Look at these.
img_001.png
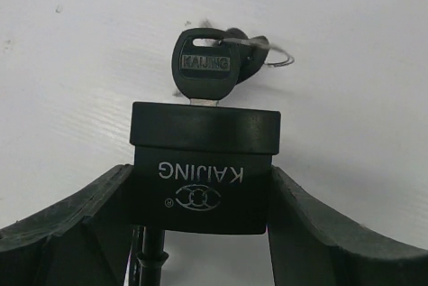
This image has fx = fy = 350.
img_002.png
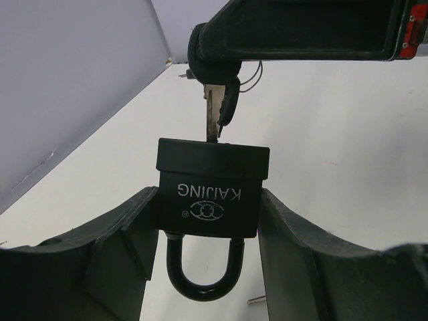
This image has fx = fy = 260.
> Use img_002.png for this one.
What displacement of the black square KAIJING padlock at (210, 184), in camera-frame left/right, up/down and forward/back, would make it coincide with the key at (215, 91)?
0.2 cm right, 4.5 cm up, 0.0 cm back
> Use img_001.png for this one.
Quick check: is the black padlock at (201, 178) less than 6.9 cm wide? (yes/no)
Yes
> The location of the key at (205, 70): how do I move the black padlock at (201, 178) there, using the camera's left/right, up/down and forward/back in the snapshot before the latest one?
0.1 cm right, 4.0 cm up, 0.7 cm forward
